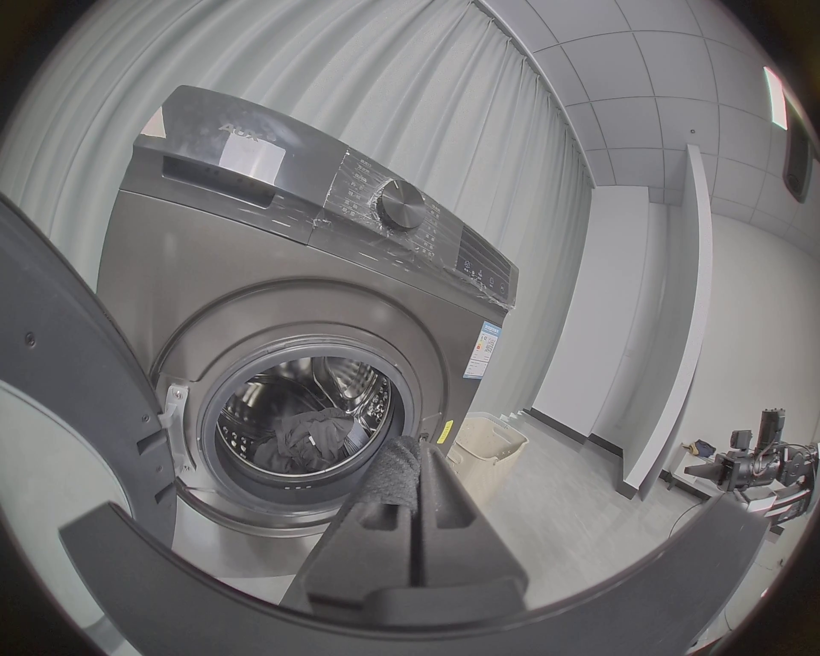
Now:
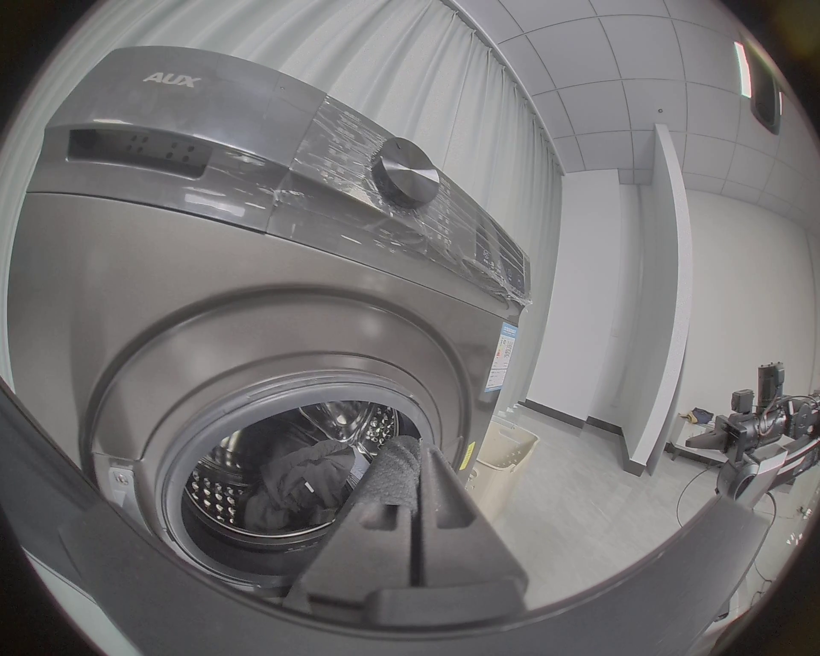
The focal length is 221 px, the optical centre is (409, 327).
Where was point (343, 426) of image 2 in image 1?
[348, 399]
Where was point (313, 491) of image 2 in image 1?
[314, 444]
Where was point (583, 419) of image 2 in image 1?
[585, 435]
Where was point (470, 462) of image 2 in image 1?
[448, 439]
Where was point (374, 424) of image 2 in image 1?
[375, 401]
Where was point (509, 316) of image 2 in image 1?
[492, 317]
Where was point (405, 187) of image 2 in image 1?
[397, 217]
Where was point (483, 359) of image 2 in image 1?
[463, 349]
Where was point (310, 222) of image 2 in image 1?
[334, 240]
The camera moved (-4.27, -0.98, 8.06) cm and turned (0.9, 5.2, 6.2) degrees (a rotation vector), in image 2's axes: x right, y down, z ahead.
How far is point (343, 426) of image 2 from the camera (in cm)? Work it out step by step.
In image 1: (348, 399)
Lens distortion: too large to triangulate
Depth by eye ≈ 54.7 cm
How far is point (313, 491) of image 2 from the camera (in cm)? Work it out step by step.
In image 1: (314, 444)
Lens distortion: too large to triangulate
Depth by eye ≈ 31.8 cm
